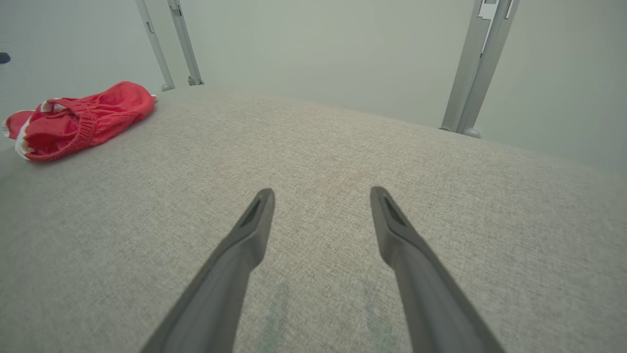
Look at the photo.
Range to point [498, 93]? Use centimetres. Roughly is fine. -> The distance from the camera to point [498, 93] is 50cm.
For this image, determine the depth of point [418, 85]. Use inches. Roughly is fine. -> From where the picture was taken, point [418, 85] is about 23in away.
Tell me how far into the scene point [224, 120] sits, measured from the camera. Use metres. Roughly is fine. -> Point [224, 120] sits 0.33m from the camera.
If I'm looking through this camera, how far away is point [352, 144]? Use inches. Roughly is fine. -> The distance between the lens and point [352, 144] is 11in.
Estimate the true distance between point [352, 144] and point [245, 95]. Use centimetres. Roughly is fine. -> The 3D distance between point [352, 144] and point [245, 95] comes to 26cm.
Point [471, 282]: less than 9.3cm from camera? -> No
